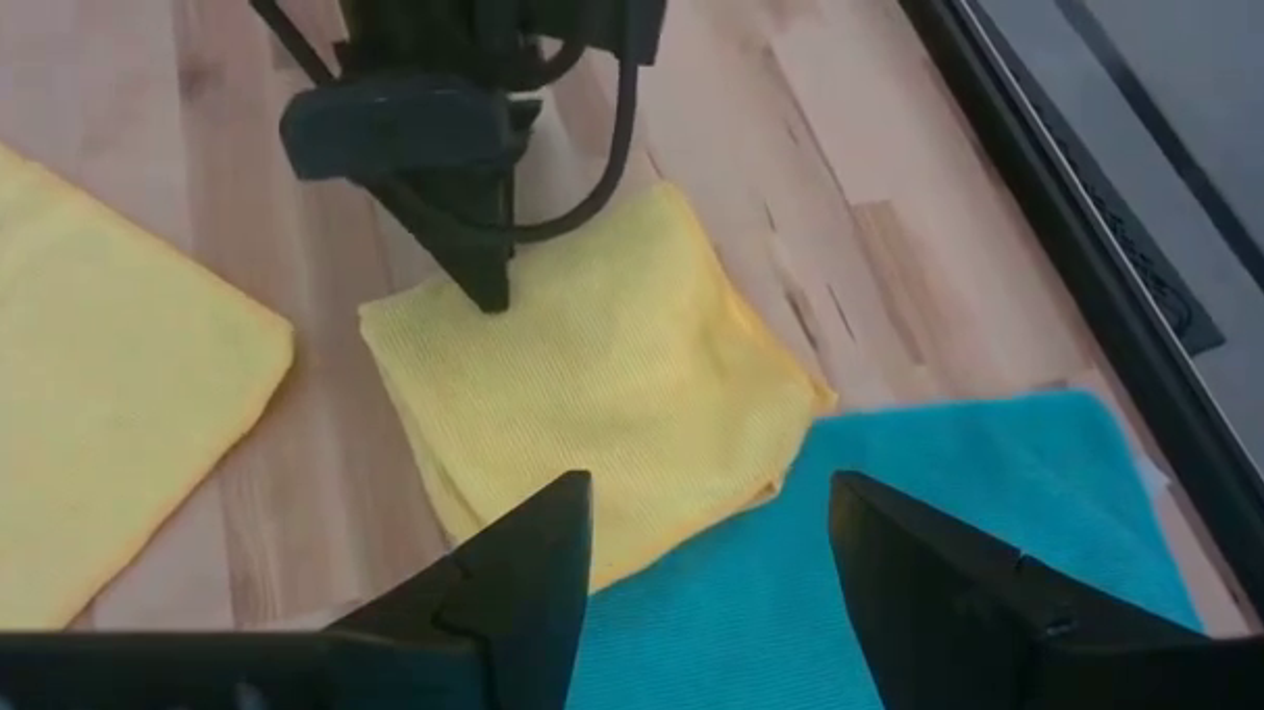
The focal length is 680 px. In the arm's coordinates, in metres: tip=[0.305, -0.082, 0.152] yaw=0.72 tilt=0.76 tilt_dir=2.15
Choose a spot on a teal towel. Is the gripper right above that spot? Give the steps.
Teal towel: pixel (1000, 475)
Where the gripper would land: (617, 592)
Gap right in the picture ≈ 0.170 m
Gap up in the picture ≈ 0.052 m
Picture right, in the arm's axes = (cos(yaw), sin(yaw)) = (cos(0.72), sin(0.72)) = (0.752, 0.659)
Picture up, in the arm's axes = (-sin(yaw), cos(yaw)) = (-0.659, 0.752)
Move = gap right × picture right + gap up × picture up = 0.170 × (0.752, 0.659) + 0.052 × (-0.659, 0.752) = (0.094, 0.151) m
Goal = tip + move = (0.305, -0.082) + (0.094, 0.151) = (0.399, 0.069) m
Length of the move = √(0.094² + 0.151²) = 0.178 m
Lined up (within 0.02 m)? 0.178 ≥ 0.02, so no
